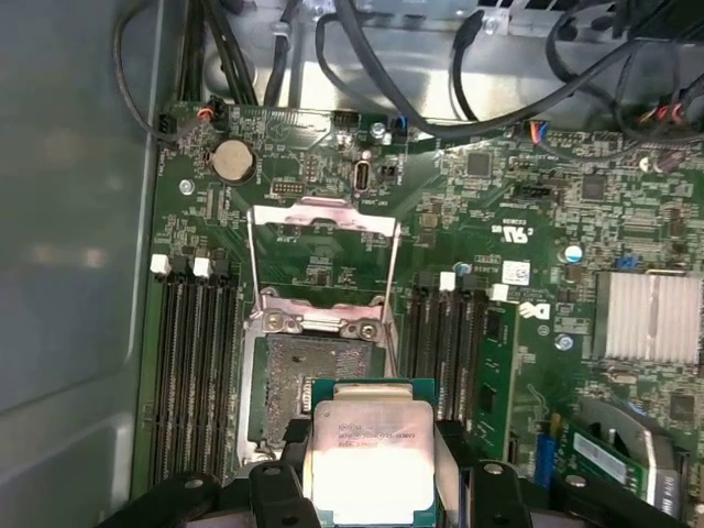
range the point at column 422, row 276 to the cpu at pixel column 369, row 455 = 8.8 centimeters
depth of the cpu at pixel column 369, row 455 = 15.3 centimeters
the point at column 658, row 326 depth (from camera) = 20.4 centimeters
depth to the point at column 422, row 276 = 20.8 centimeters
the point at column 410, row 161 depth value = 21.9 centimeters
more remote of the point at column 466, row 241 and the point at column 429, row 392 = the point at column 466, row 241
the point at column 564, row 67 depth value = 20.5 centimeters
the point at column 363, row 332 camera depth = 21.0 centimeters
